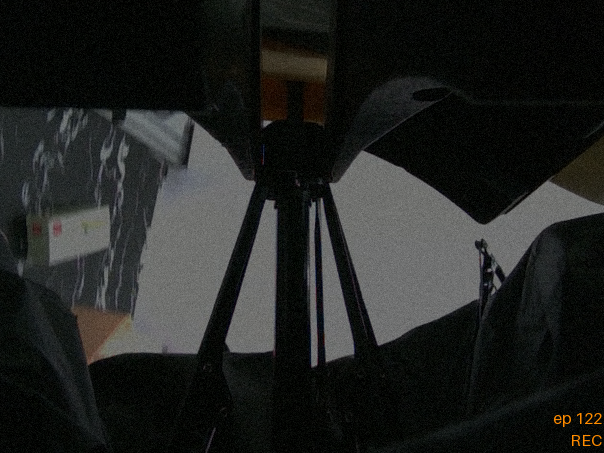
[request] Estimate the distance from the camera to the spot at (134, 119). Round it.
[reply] 26in
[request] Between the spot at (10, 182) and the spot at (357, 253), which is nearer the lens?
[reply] The spot at (10, 182)
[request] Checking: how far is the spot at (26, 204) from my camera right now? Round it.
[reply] 19in
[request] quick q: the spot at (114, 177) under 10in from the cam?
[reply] No
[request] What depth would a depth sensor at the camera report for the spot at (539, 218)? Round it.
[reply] 28in
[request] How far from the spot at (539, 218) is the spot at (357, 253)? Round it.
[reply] 12in
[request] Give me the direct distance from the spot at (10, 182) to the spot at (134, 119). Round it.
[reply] 10in
